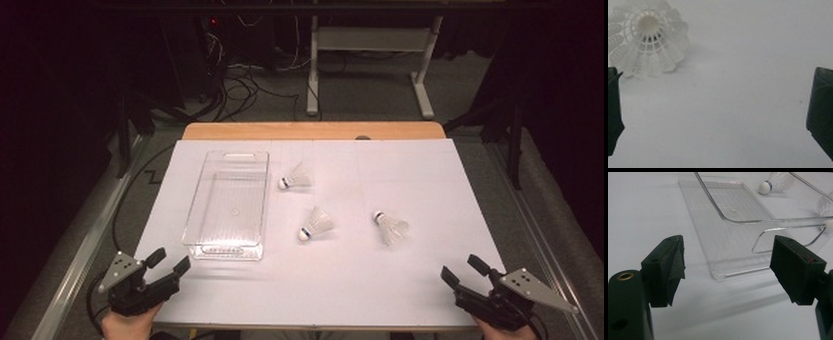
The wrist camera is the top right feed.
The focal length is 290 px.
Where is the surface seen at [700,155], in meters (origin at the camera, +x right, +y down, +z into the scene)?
(-0.012, 0.040, 0.165)

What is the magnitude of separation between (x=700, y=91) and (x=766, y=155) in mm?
68

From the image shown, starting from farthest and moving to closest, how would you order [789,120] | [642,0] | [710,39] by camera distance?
1. [710,39]
2. [642,0]
3. [789,120]

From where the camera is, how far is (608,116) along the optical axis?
8.9 centimetres

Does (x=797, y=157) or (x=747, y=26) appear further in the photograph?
(x=747, y=26)

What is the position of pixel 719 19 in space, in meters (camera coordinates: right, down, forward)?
(-0.002, -0.064, 0.292)

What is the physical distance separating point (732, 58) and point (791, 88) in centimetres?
5.5

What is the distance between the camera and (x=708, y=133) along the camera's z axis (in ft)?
0.582

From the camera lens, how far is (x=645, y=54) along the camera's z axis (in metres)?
0.227

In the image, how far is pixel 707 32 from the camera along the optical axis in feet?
0.895

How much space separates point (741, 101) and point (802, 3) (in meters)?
0.162

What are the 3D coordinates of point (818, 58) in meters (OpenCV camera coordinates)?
(0.075, -0.020, 0.234)

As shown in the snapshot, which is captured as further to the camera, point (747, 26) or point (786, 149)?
point (747, 26)

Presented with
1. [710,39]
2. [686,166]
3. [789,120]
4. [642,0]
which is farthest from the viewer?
[710,39]

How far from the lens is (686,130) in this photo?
0.590ft

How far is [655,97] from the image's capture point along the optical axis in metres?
0.206

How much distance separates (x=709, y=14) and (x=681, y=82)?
0.113 metres

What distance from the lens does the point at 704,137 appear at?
17.5 cm

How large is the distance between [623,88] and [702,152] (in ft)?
0.287

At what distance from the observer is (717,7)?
314 millimetres

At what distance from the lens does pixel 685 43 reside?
221 millimetres

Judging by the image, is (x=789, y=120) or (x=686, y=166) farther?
(x=789, y=120)

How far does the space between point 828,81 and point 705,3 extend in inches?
9.86
